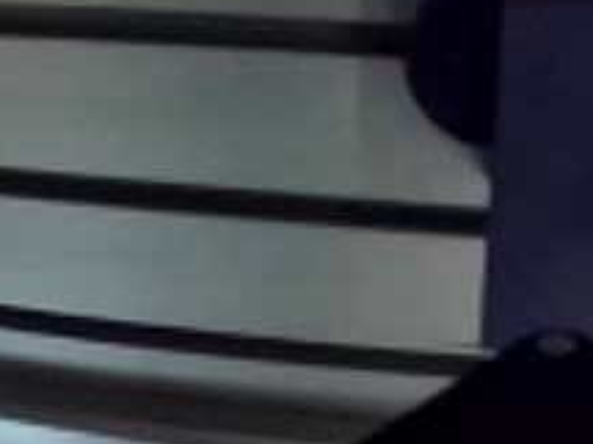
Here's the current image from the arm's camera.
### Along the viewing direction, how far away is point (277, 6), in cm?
Around 26cm.

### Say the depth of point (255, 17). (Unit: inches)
Roughly 10in.

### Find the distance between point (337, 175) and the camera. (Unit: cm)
28cm from the camera.

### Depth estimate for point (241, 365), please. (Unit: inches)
13in.

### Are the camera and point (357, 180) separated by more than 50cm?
nope

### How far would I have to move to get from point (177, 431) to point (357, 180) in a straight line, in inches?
Somewhere around 4in.

